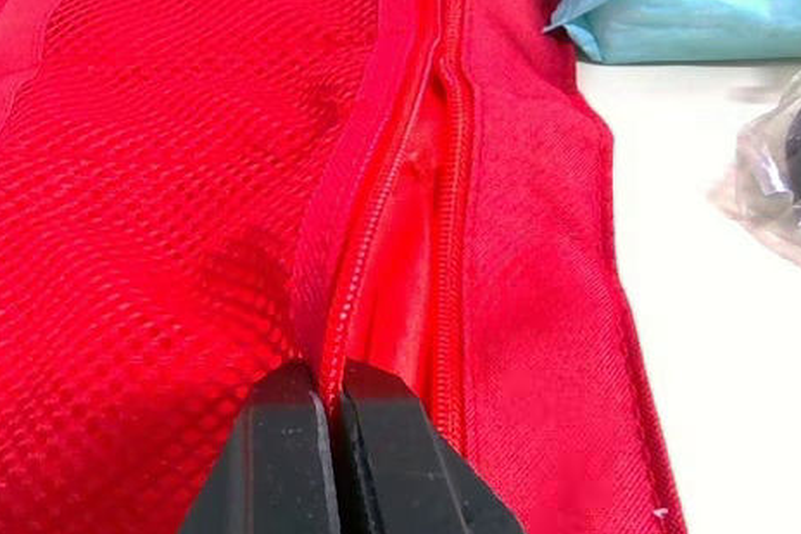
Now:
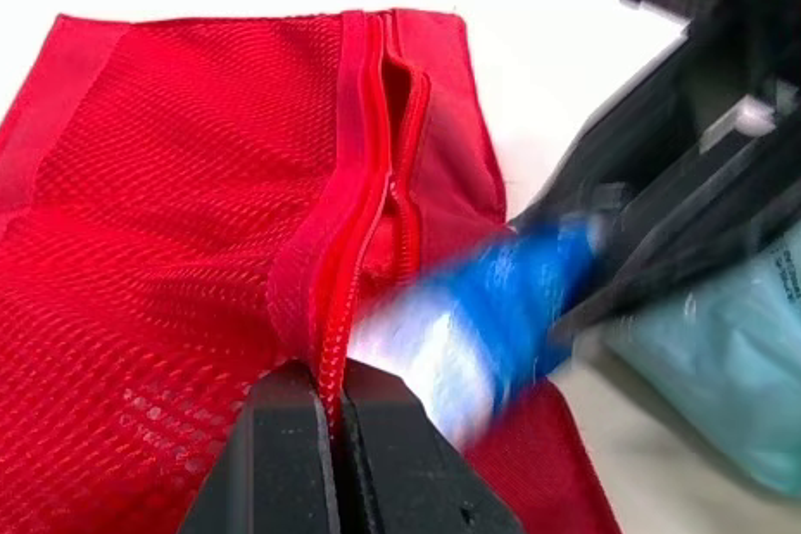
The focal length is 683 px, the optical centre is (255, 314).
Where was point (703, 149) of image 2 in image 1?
out of view
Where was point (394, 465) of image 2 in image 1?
on the gripper
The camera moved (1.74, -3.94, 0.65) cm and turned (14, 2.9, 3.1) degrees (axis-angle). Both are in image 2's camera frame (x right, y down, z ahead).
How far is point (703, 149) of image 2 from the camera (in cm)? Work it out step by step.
Match in image 1: out of view, so can't triangulate
Depth by eye ≈ 12.4 cm
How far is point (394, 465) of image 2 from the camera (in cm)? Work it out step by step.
Match in image 1: it moves with the camera, so can't triangulate
Depth by eye ≈ 6.5 cm
